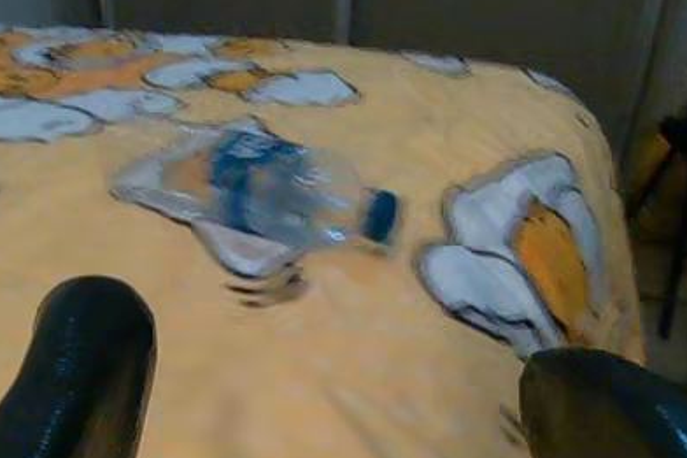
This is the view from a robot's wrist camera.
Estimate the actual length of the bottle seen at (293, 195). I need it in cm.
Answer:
Measured along its longest side, the bottle seen at (293, 195) is about 11.3 centimetres.
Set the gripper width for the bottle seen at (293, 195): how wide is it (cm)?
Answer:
To fit around the bottle seen at (293, 195), the fingers should spread 6.0 centimetres.
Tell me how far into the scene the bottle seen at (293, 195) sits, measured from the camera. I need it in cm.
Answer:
Looking through the camera, the bottle seen at (293, 195) is about 41.8 centimetres away.
